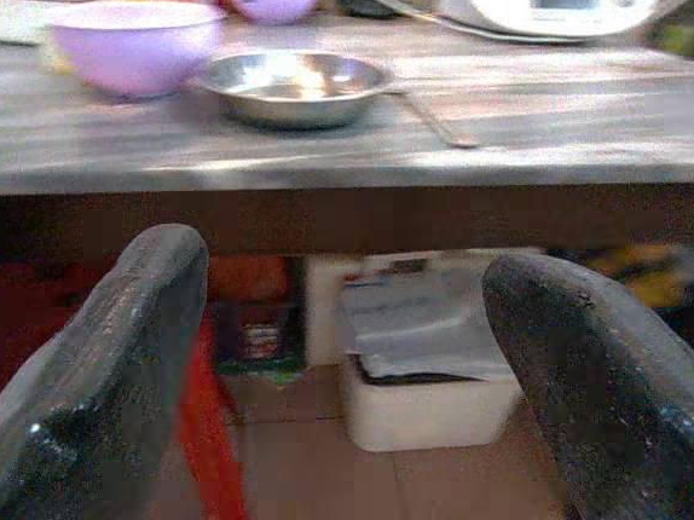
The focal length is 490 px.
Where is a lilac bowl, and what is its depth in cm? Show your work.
Pixel: (137, 48)
Opposite edges: (59, 49), (214, 49)
Size in pixels = 214 − 59 = 155 px
Actual size ≈ 12.1 cm
Distance from the camera = focal length × actual size ÷ size in pixels = 490 × 12.1 ÷ 155 = 38.3 cm
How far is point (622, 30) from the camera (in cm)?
67.4
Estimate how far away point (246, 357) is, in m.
1.08
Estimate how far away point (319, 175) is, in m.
0.32
